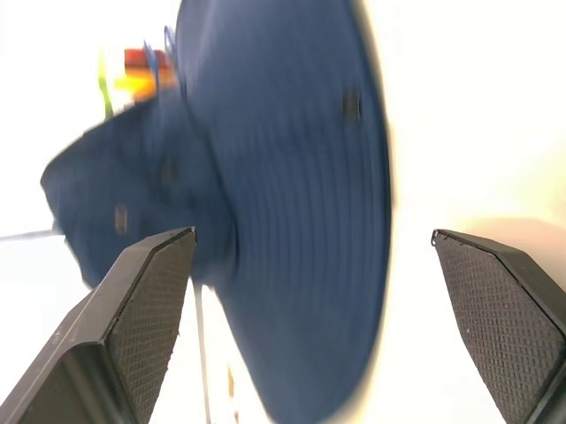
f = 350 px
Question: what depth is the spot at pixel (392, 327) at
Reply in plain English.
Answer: The spot at pixel (392, 327) sits 14.3 cm from the camera.

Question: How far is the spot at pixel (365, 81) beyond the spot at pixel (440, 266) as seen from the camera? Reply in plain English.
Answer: The extra depth of the spot at pixel (365, 81) over the spot at pixel (440, 266) is 2.8 cm.

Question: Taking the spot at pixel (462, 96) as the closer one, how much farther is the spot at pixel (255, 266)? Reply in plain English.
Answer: Along the optical axis, the spot at pixel (255, 266) is offset behind the spot at pixel (462, 96) by 15.1 cm.

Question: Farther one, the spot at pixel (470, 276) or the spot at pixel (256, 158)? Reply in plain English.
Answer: Of the pair the spot at pixel (470, 276) and the spot at pixel (256, 158), the one farther out is the spot at pixel (256, 158).

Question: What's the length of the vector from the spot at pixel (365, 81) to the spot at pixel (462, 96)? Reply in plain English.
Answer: The real-world distance between the spot at pixel (365, 81) and the spot at pixel (462, 96) is approximately 4.2 cm.

